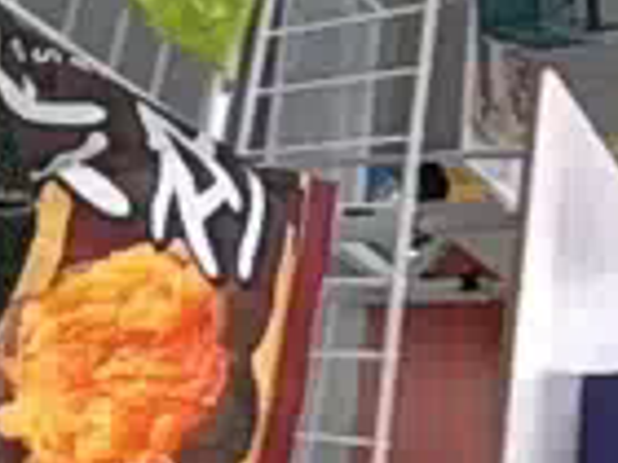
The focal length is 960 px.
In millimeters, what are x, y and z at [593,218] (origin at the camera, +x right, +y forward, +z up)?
(383, 1269, 18)

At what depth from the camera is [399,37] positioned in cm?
229.5

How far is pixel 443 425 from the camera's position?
161.0cm

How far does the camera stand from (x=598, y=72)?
2.26 metres

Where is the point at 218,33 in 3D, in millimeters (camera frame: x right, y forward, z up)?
(-32, 342, 71)

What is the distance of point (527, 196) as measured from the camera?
1.11m

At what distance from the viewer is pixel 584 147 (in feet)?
4.12

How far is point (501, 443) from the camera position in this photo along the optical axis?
1031mm

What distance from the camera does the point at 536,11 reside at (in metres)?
1.74

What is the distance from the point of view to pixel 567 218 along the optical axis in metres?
1.19

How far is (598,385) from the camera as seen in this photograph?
3.754 feet
